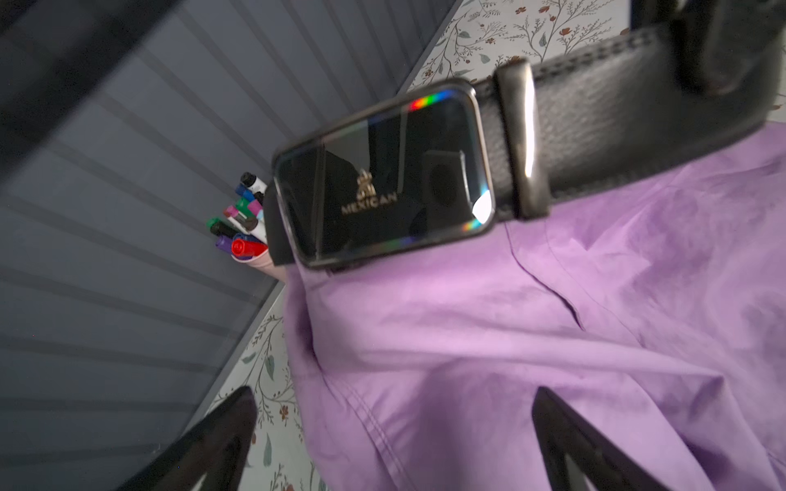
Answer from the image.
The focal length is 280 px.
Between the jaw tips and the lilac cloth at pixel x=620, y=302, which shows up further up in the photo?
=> the lilac cloth at pixel x=620, y=302
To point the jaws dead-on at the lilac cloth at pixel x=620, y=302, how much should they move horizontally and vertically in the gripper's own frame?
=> right 6 inches; down 1 inch
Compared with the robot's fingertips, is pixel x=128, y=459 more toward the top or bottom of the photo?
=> bottom
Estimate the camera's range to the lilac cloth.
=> 7 inches
